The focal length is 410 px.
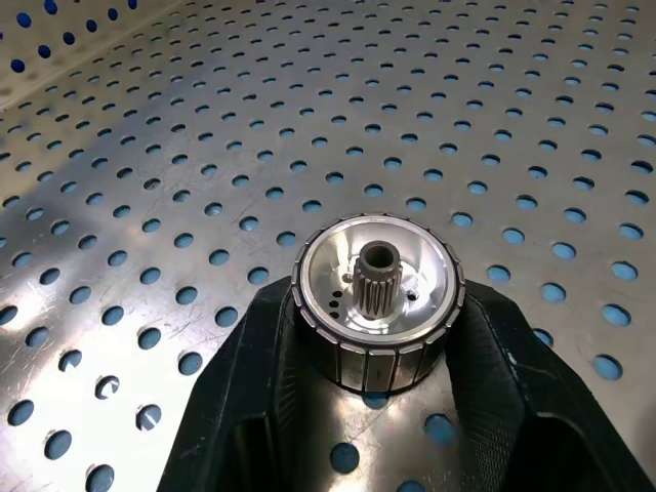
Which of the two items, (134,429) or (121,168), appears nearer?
(134,429)

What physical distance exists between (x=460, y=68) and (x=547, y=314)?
0.124m

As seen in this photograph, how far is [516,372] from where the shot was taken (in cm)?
6.3

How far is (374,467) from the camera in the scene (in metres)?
0.087

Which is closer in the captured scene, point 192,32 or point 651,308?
point 651,308

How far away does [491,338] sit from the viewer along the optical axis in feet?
0.231

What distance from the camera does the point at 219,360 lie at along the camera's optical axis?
70 mm

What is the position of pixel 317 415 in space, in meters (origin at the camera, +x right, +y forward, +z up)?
(-0.001, 0.095, -0.040)

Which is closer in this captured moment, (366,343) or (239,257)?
(366,343)

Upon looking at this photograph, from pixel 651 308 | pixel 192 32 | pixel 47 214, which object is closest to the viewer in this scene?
pixel 651 308

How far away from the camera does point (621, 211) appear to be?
4.87 inches

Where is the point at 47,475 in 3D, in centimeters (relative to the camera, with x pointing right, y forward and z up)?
(-6.2, 9.2, -5.2)

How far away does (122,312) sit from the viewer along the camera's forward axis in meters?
0.118

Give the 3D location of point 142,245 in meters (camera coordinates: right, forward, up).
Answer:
(-0.059, 0.133, 0.000)

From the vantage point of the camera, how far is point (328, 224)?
96 mm

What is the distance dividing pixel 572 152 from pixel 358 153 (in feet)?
0.250

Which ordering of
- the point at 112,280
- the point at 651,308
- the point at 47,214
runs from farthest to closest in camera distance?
1. the point at 47,214
2. the point at 112,280
3. the point at 651,308

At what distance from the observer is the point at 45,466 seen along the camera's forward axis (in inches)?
3.67

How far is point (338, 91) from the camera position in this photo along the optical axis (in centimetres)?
17.8

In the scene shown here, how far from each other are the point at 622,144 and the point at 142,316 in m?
0.171

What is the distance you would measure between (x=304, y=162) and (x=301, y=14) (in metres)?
0.131

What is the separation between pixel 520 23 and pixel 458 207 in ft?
0.459

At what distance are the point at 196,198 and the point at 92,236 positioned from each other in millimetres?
37
